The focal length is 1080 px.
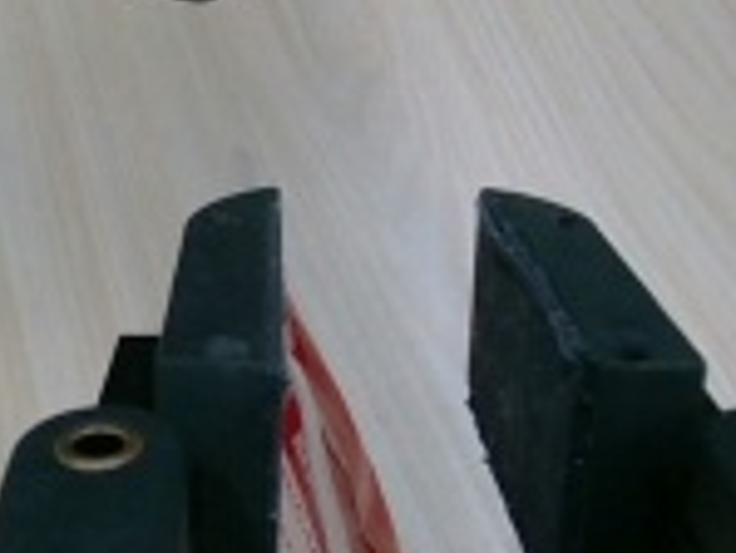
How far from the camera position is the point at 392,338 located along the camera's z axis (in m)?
0.345

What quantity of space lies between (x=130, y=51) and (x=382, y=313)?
132mm

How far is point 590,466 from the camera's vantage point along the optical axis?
0.078m

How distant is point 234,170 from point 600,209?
0.128 metres

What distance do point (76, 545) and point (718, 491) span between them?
40 mm

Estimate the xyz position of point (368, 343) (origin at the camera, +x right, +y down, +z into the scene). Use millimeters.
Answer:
(-1, 21, 342)

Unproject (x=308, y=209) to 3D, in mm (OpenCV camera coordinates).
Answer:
(-21, -23, 361)

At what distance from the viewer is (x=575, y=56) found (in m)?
0.410

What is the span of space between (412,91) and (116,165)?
0.363 ft

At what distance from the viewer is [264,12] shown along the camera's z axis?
396 millimetres

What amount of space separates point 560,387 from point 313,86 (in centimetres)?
31.7

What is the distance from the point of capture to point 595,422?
0.076 metres

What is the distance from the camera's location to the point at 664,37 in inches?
16.63

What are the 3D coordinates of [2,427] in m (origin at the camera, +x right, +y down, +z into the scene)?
(-0.107, 0.044, 0.310)

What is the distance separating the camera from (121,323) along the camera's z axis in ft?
1.086

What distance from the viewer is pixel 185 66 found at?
379mm

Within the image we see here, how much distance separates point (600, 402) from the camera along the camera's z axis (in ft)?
0.249

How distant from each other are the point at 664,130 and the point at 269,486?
0.350 m
